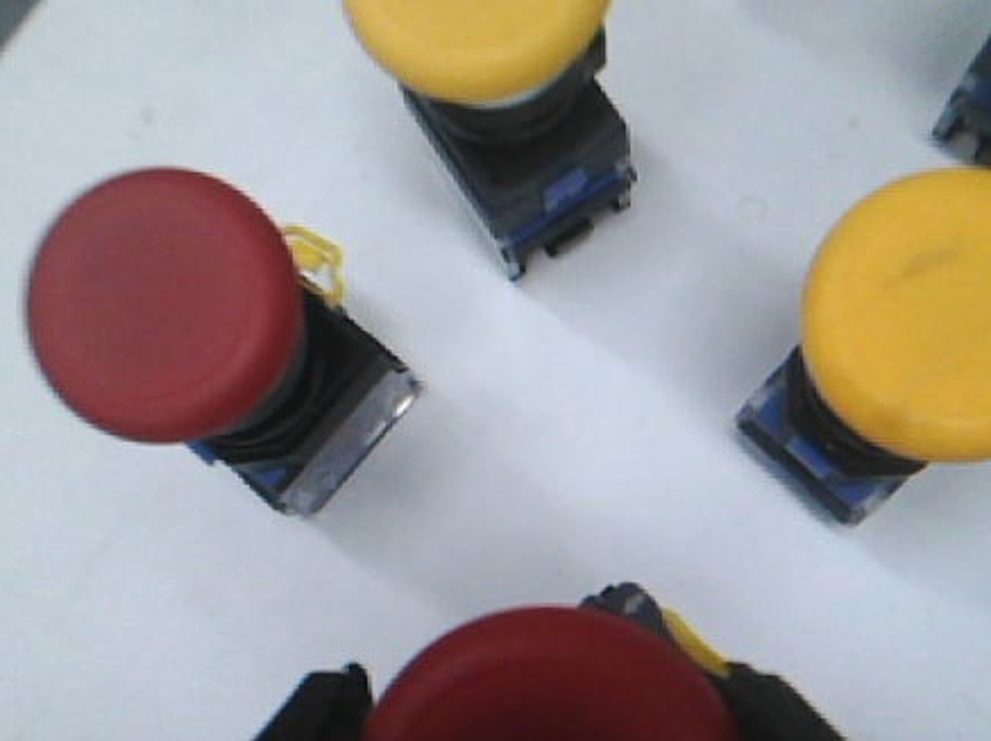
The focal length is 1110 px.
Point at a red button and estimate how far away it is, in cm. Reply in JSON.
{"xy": [164, 304], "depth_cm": 15.1}
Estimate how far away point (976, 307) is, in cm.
14.2
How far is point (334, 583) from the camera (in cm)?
22.2
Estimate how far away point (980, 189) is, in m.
0.143
